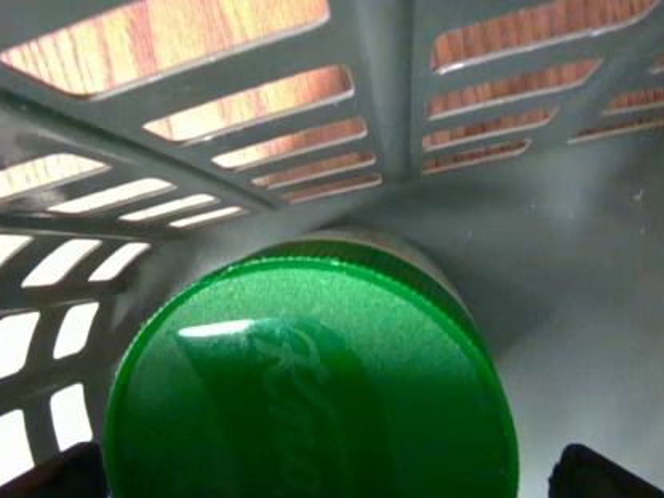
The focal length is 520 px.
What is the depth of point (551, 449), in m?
0.153
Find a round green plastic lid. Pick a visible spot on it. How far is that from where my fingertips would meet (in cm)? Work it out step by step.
Where the fingertips would meet: at (318, 472), depth ≈ 9.5 cm
Round green plastic lid: at (314, 453), depth ≈ 8.2 cm
Ahead = object depth - fingertip depth = 8.2 - 9.5 = -1.3 cm
Right of the fingertips ≈ 0.0 cm
Down from the fingertips ≈ -0.8 cm
Distance = √(ahead² + right² + down²) = √((-1.3)² + 0.0² + (-0.8)²) = 1.5 cm
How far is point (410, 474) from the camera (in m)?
0.081
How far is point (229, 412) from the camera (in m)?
0.083
